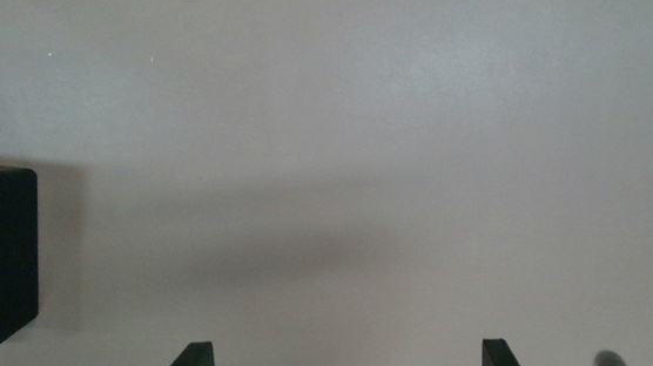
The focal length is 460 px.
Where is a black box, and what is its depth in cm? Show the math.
Pixel: (19, 259)
Edge pixels: (19, 169), (19, 329)
Size in the image = 329 - 169 = 160 px
Actual size ~ 22.0 cm
Depth = focal length * actual size / size in the image = 460 * 22.0 / 160 = 63.2 cm
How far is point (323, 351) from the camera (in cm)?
66.5
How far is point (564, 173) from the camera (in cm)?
61.8
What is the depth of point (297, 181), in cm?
62.8
